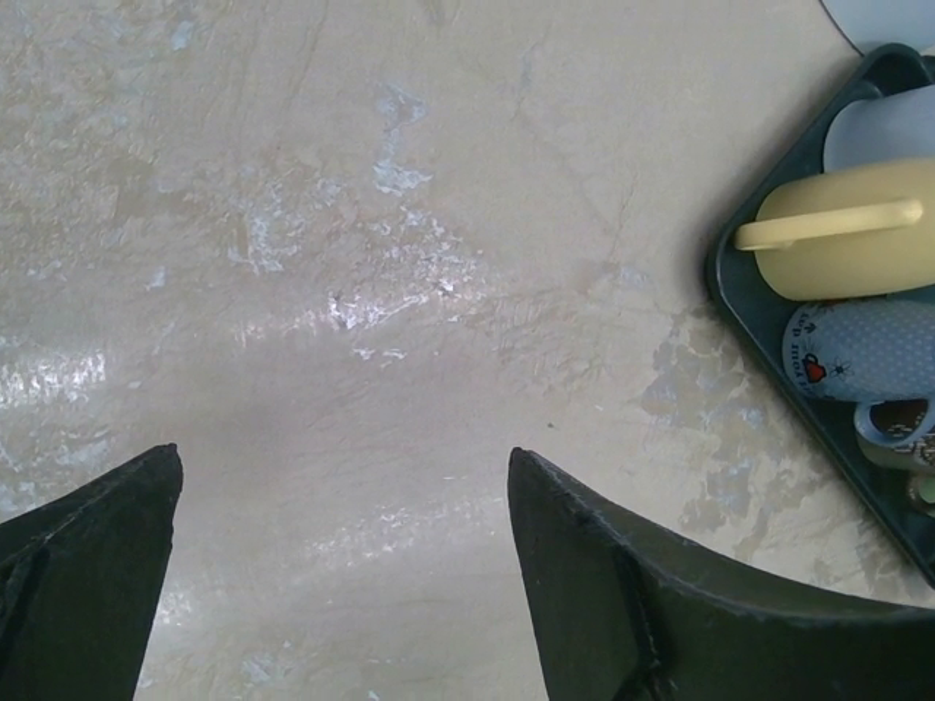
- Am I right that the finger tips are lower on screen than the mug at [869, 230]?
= yes
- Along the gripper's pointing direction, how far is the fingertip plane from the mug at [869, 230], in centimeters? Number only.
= 19.2
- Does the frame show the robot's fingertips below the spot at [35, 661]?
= no
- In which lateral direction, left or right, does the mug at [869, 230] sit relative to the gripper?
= right
